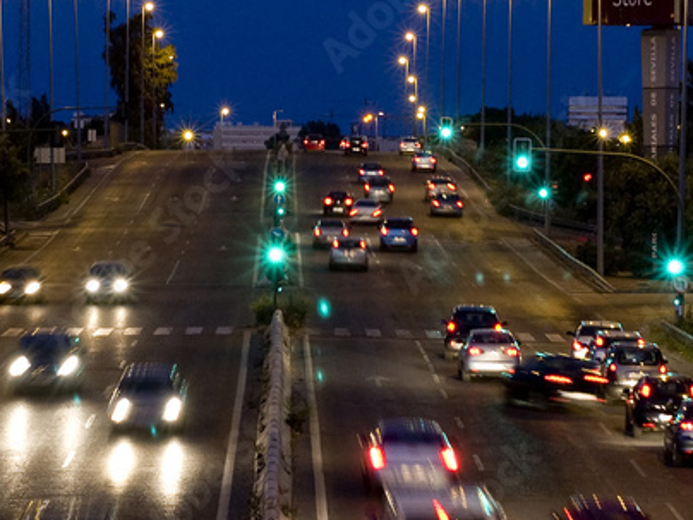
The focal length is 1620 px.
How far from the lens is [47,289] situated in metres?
64.4

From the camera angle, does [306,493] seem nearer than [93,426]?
Yes

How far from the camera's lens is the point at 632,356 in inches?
1734

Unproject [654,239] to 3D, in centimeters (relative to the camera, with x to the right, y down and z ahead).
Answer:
(1395, -93, 7394)

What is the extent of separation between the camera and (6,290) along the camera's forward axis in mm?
60461

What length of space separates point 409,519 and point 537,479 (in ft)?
34.0

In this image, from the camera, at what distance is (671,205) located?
7281cm

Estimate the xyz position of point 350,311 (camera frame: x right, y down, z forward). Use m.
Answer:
(0.15, 1.88, 59.23)

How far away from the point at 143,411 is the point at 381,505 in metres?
10.1

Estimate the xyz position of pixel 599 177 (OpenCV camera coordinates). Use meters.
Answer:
(10.42, -3.39, 67.13)

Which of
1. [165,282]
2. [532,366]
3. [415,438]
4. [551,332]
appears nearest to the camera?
[415,438]

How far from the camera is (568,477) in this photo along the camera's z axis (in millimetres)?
31965

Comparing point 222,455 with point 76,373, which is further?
point 76,373

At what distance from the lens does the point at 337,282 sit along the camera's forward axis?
66963 millimetres

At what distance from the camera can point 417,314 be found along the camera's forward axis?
5873 centimetres

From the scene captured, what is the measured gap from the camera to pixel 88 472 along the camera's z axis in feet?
104

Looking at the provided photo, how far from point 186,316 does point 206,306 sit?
2548 millimetres

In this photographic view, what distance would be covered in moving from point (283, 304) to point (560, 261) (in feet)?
73.3

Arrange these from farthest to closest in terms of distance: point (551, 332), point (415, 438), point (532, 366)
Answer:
point (551, 332), point (532, 366), point (415, 438)

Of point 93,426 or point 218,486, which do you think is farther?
point 93,426

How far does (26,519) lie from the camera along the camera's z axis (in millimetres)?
23462

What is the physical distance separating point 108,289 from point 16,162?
68.5 feet

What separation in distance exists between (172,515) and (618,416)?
15.5 m
